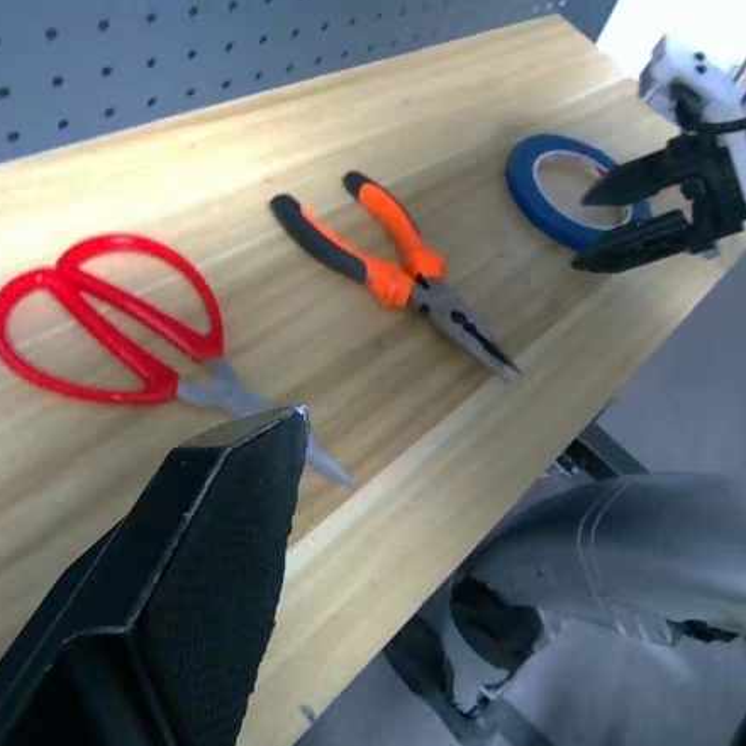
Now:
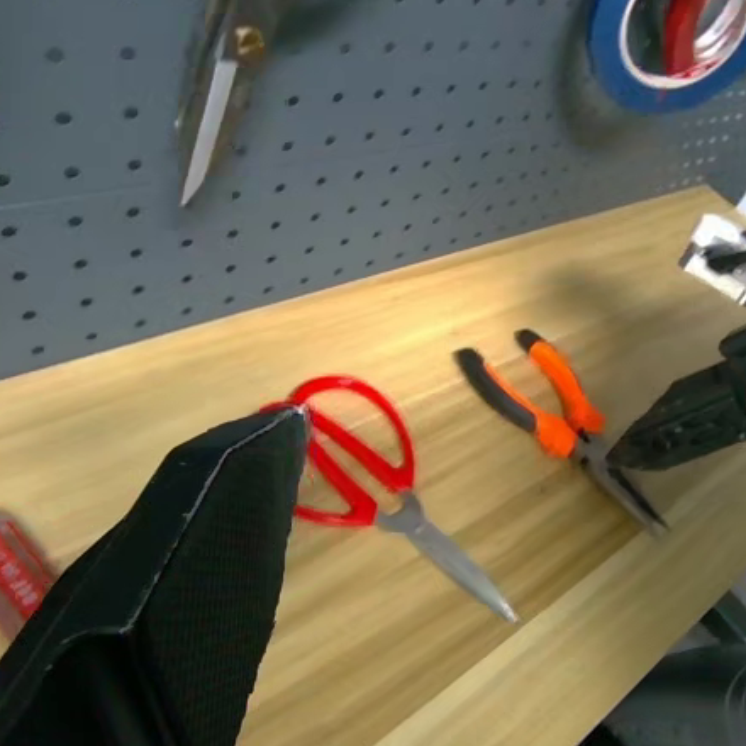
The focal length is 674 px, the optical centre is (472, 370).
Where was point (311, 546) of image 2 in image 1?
[100, 428]
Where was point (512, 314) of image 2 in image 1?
[336, 157]
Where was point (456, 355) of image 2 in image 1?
[270, 204]
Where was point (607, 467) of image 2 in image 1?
[450, 313]
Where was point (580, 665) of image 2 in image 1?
[427, 520]
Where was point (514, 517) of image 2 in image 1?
[347, 376]
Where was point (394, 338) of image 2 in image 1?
[192, 189]
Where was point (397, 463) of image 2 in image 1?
[203, 329]
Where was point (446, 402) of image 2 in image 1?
[260, 258]
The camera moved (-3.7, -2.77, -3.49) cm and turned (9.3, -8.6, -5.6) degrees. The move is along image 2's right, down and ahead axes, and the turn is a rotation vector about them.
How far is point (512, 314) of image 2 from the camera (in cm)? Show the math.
Match in image 1: (336, 157)
Lens distortion: small
With the camera's turn undone = (336, 157) rotated by (-9.3, 8.6, 5.6) degrees = (457, 268)
Parallax in x = 457 − 512 = -55 px
Pixels from centre = 457 − 472 = -15 px
Depth = (focal length × move right − pixels from centre × move ahead) / parallax = (674 × (-3.7) − (-15) × (-3.49)) / (-55) = (-2493.8 − 52.35) / (-55) = -2546.15 / (-55) = 46.3 cm
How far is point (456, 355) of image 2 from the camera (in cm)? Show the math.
Match in image 1: (270, 204)
Lens distortion: small
With the camera's turn undone = (270, 204) rotated by (-9.3, 8.6, 5.6) degrees = (391, 307)
Parallax in x = 391 − 456 = -65 px
Pixels from centre = 391 − 472 = -81 px
Depth = (focal length × move right − pixels from centre × move ahead) / parallax = (674 × (-3.7) − (-81) × (-3.49)) / (-65) = (-2493.8 − 282.69) / (-65) = -2776.49 / (-65) = 42.7 cm
